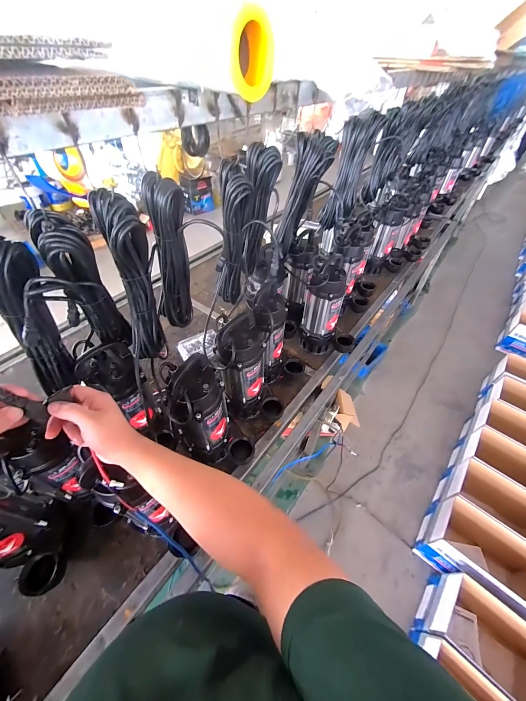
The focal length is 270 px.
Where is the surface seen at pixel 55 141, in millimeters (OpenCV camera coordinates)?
(-302, -305, 393)

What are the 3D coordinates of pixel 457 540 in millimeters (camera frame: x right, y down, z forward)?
(1008, 986, 1397)

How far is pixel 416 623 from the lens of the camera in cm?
111.9

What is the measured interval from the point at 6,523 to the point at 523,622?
1668 mm

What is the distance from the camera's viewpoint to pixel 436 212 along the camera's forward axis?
1956mm

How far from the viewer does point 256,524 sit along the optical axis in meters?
0.35

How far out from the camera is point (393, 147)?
120.0 cm

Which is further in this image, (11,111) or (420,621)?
(420,621)

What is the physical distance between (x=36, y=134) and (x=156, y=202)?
17.0 cm

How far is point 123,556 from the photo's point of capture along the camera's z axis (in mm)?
659

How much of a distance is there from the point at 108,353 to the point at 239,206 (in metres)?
0.47

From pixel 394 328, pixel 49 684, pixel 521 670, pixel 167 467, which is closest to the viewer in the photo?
pixel 167 467

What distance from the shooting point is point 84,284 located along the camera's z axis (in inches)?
17.81

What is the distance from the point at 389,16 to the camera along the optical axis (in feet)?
5.60

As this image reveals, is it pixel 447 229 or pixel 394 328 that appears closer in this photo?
pixel 447 229

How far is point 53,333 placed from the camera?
19.57 inches

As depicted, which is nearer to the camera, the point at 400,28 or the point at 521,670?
the point at 521,670

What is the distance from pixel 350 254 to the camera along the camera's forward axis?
104.9 cm

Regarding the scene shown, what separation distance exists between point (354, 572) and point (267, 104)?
175.8 centimetres

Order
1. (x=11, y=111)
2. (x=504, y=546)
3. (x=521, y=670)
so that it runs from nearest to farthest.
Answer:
1. (x=11, y=111)
2. (x=521, y=670)
3. (x=504, y=546)

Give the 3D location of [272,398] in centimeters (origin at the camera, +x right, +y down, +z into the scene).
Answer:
(3.0, 14.9, 83.8)

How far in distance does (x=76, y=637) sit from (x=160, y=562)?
0.19m

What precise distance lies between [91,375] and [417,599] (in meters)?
1.60
